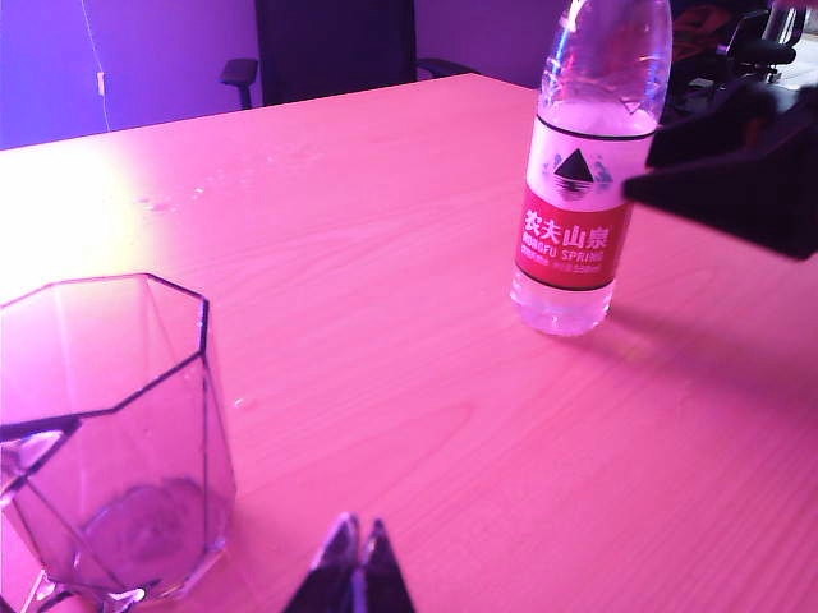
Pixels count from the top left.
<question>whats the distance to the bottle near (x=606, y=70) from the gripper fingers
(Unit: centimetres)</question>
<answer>24.7</answer>
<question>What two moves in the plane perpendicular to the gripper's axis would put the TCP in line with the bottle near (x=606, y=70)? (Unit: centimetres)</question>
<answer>9.3 to the right / 4.5 up</answer>
